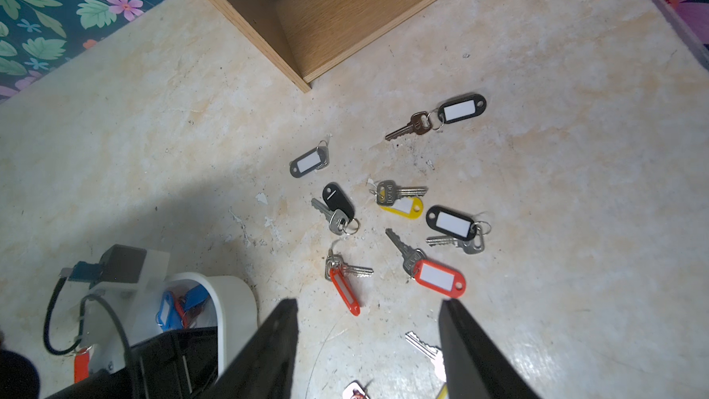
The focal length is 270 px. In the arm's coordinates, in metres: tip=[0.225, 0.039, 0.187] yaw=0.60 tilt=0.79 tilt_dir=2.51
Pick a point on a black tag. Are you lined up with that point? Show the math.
Black tag: at (337, 201)
Spot straight below the gripper: (420, 269)
Offset right in the picture ≈ -0.088 m
Offset up in the picture ≈ 0.064 m
Picture right, in the arm's axes = (cos(yaw), sin(yaw)) = (cos(0.60), sin(0.60)) = (0.825, 0.565)
Picture up, in the arm's axes = (-sin(yaw), cos(yaw)) = (-0.565, 0.825)
Move = offset right · picture right + offset up · picture up = -0.088 · (0.825, 0.565) + 0.064 · (-0.565, 0.825) = (-0.109, 0.003) m
Goal = tip + move = (0.225, 0.039) + (-0.109, 0.003) = (0.116, 0.042) m
Distance to move = √((-0.109)² + 0.003²) = 0.109 m
Lined up (within 0.02 m)? 0.109 ≥ 0.02, so no
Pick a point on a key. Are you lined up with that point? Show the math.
Key: at (389, 191)
Spot straight below the gripper: (420, 269)
Offset right in the picture ≈ -0.029 m
Offset up in the picture ≈ 0.072 m
Picture right, in the arm's axes = (cos(yaw), sin(yaw)) = (cos(0.60), sin(0.60)) = (0.825, 0.565)
Picture up, in the arm's axes = (-sin(yaw), cos(yaw)) = (-0.565, 0.825)
Move = offset right · picture right + offset up · picture up = -0.029 · (0.825, 0.565) + 0.072 · (-0.565, 0.825) = (-0.065, 0.043) m
Goal = tip + move = (0.225, 0.039) + (-0.065, 0.043) = (0.160, 0.082) m
Distance to move = √((-0.065)² + 0.043²) = 0.078 m
Lined up (within 0.02 m)? 0.078 ≥ 0.02, so no
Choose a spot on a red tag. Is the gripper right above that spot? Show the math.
Red tag: at (434, 275)
Spot straight below the gripper: (420, 269)
Offset right in the picture ≈ 0.012 m
Offset up in the picture ≈ -0.005 m
Picture right, in the arm's axes = (cos(yaw), sin(yaw)) = (cos(0.60), sin(0.60)) = (0.825, 0.565)
Picture up, in the arm's axes = (-sin(yaw), cos(yaw)) = (-0.565, 0.825)
Move = offset right · picture right + offset up · picture up = 0.012 · (0.825, 0.565) + (-0.005) · (-0.565, 0.825) = (0.013, 0.003) m
Goal = tip + move = (0.225, 0.039) + (0.013, 0.003) = (0.238, 0.042) m
Distance to move = √(0.013² + 0.003²) = 0.013 m
Lined up (within 0.02 m)? 0.013 < 0.02, so yes
